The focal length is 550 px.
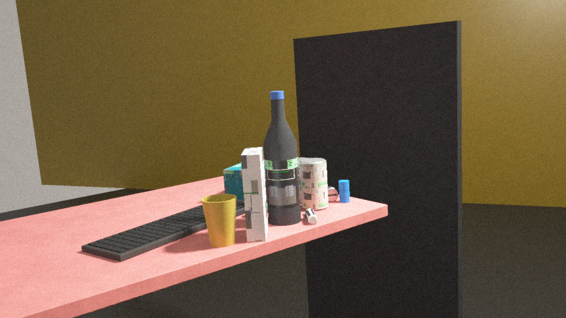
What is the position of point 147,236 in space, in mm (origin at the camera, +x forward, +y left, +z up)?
(1160, 287, -165)

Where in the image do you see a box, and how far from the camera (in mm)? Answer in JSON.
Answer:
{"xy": [254, 194], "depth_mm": 1119}

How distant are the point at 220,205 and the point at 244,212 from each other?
10.48 inches

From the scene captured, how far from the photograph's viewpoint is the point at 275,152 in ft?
3.961

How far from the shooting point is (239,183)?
4.757ft

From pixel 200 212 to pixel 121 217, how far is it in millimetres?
218

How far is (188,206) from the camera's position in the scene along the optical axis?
1.460 meters

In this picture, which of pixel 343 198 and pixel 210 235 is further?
pixel 343 198

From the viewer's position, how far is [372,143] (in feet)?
5.739

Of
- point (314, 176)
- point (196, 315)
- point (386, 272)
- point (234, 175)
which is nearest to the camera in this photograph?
point (314, 176)

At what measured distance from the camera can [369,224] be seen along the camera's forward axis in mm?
1815

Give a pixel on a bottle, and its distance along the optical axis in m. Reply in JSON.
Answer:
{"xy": [281, 167], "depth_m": 1.212}

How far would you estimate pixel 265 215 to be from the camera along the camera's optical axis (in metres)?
1.170

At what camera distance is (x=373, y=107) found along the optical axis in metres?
1.721

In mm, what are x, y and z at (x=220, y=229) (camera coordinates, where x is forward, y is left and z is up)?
(1104, 127, -142)

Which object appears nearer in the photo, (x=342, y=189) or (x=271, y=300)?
(x=342, y=189)

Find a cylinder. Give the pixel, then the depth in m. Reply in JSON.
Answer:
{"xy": [344, 191], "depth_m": 1.392}

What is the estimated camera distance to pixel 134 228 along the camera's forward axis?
1.226 meters

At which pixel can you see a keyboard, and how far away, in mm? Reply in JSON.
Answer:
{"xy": [152, 235], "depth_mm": 1171}

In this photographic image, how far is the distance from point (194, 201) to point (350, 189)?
590 millimetres

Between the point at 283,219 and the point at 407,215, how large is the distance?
589mm
